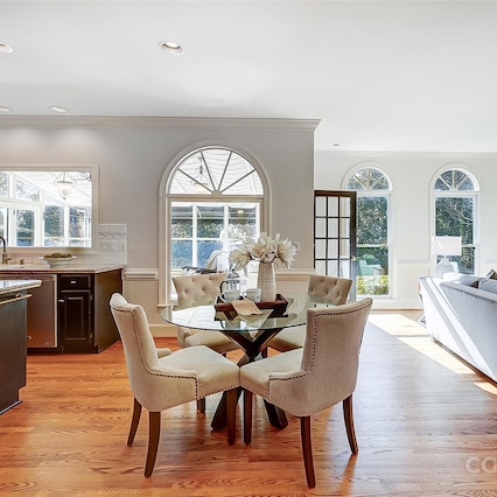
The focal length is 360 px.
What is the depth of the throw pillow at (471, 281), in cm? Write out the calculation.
Edge pixels: (459, 278), (479, 283)
Actual size: about 19.3 cm
Size in the image = sqrt((479 - 459)^2 + (283 - 278)^2) = 21 px
Distance from the camera = focal length * actual size / size in the image = 360 * 19.3 / 21 = 330.9 cm
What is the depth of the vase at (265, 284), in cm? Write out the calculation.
Edge pixels: (265, 262), (268, 301)
Actual size: about 28.6 cm
Size in the image = sqrt((268 - 265)^2 + (301 - 262)^2) = 39 px
Distance from the camera = focal length * actual size / size in the image = 360 * 28.6 / 39 = 264.0 cm
